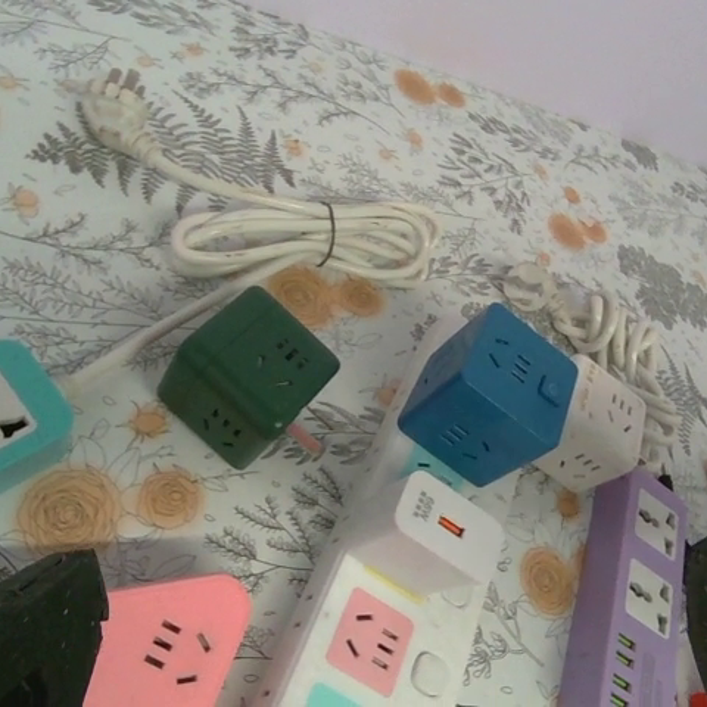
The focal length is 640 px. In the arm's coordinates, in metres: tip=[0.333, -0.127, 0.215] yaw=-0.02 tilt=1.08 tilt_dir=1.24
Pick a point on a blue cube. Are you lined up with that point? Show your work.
Blue cube: pixel (483, 416)
Where the gripper would land if lowered straight down: (152, 679)
Error right in the picture ≈ 0.119 m
Error up in the picture ≈ 0.110 m
Picture right, in the arm's axes = (cos(yaw), sin(yaw)) = (cos(-0.02), sin(-0.02)) = (1.000, -0.020)
Picture up, in the arm's axes = (-sin(yaw), cos(yaw)) = (0.020, 1.000)
Move = error right · picture right + error up · picture up = 0.119 · (1.000, -0.020) + 0.110 · (0.020, 1.000) = (0.121, 0.108) m
Target = tip + move = (0.333, -0.127) + (0.121, 0.108) = (0.454, -0.019) m
Length of the move = √(0.121² + 0.108²) = 0.162 m
Lined up (within 0.02 m)? 0.162 ≥ 0.02, so no
